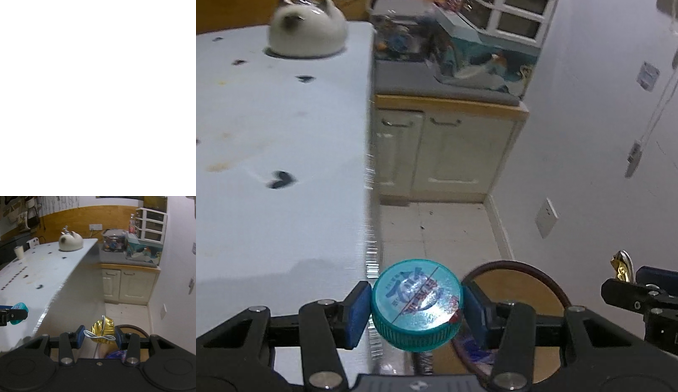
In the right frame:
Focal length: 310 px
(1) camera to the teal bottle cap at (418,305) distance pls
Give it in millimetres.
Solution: About 129 millimetres
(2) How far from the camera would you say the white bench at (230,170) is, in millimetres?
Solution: About 289 millimetres
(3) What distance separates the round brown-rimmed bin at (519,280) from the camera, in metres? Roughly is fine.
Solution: About 0.58 metres
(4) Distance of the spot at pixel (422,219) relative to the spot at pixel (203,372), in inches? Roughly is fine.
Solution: About 49 inches
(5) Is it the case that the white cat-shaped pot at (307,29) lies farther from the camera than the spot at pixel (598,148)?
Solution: No
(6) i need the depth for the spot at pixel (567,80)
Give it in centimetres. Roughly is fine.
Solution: About 83 centimetres
